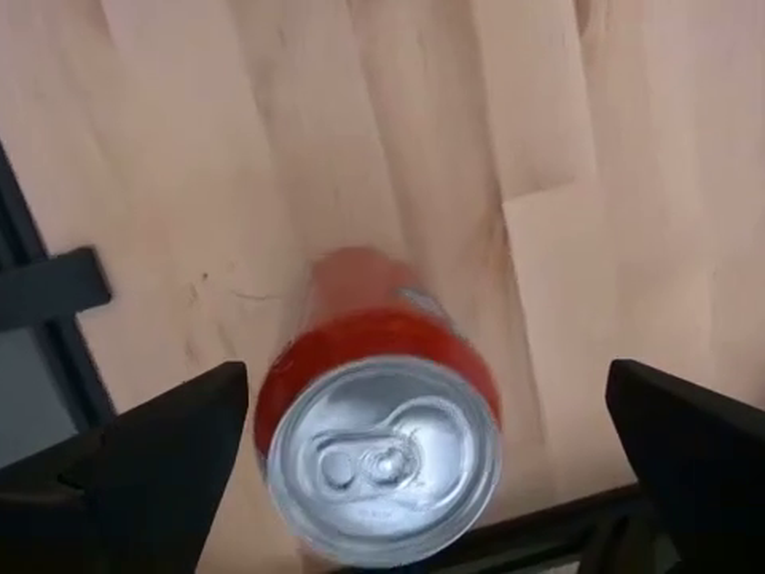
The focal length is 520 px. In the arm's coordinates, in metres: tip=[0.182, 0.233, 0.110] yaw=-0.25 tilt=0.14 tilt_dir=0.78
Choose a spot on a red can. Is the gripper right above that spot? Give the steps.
Red can: at (376, 418)
Going straight down, the gripper lands at: (428, 361)
Gap right in the image: about -0.012 m
Gap up in the image: about -0.013 m
Image right, in the arm's axes = (cos(yaw), sin(yaw)) = (cos(-0.25), sin(-0.25)) = (0.969, -0.247)
Image up, in the arm's axes = (-sin(yaw), cos(yaw)) = (0.247, 0.969)
Move = gap right * image right + gap up * image up = -0.012 * (0.969, -0.247) + (-0.013) * (0.247, 0.969) = (-0.015, -0.010) m
New position = tip + move = (0.182, 0.233) + (-0.015, -0.010) = (0.167, 0.223) m
Length of the move = sqrt((-0.015)^2 + (-0.010)^2) = 0.018 m
Lined up (within 0.02 m)? 0.018 < 0.02, so yes
